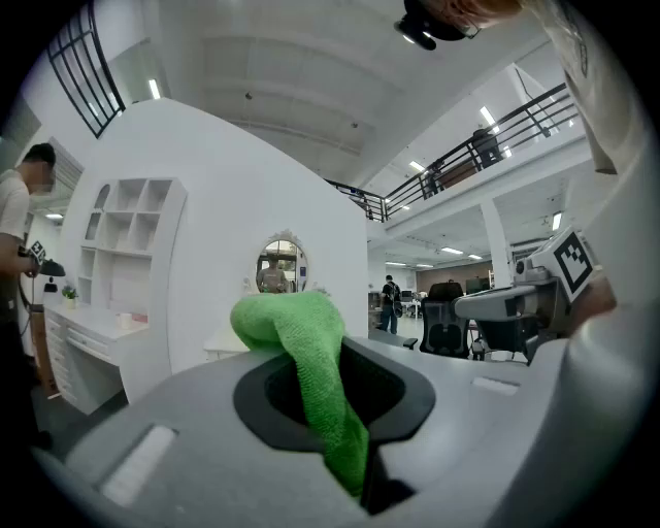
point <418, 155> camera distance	4.36 m
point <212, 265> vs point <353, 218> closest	point <212, 265>
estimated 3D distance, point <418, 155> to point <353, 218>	4.93 m
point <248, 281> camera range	1.21 m
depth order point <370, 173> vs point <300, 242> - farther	point <370, 173>
